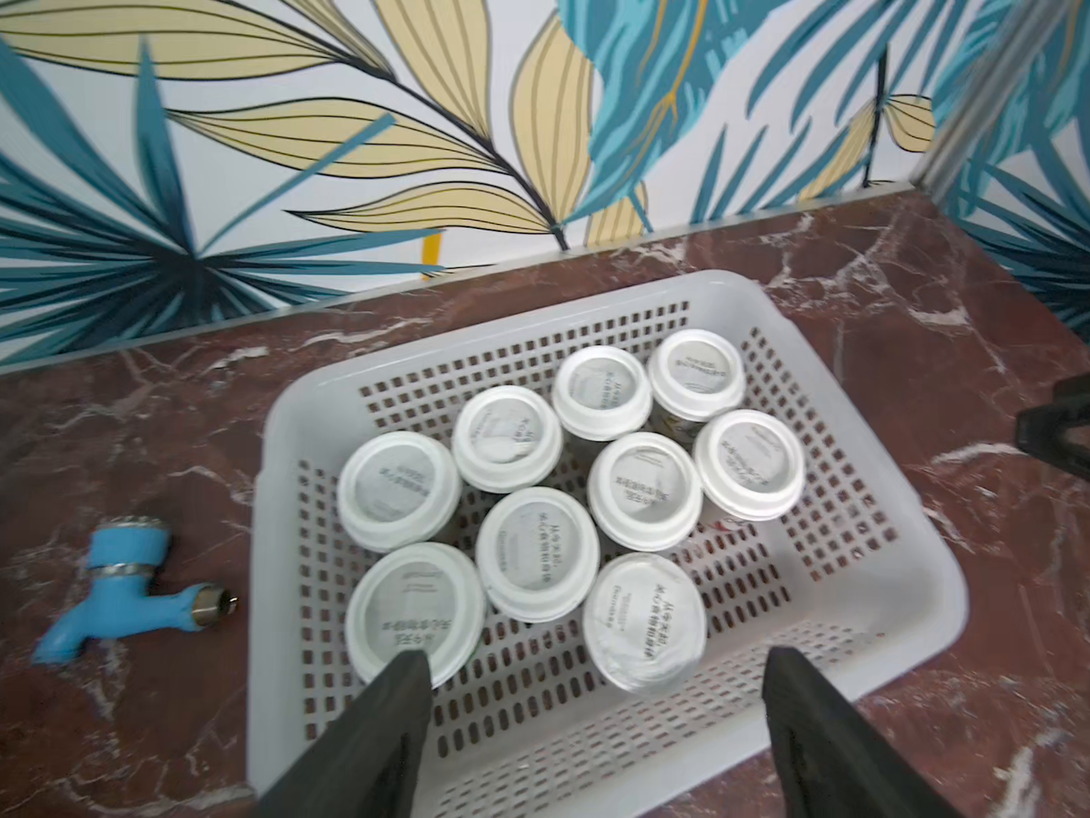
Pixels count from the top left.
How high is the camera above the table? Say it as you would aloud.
thirty-five centimetres
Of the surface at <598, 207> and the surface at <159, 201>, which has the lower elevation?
the surface at <598, 207>
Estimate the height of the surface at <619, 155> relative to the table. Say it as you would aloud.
eight centimetres
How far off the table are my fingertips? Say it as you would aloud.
twenty-four centimetres
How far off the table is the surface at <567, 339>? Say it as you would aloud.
nine centimetres
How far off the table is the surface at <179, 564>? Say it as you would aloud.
zero centimetres
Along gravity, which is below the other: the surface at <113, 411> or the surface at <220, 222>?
the surface at <113, 411>
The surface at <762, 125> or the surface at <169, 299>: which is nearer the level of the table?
the surface at <169, 299>
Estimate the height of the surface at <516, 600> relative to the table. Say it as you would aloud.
nine centimetres
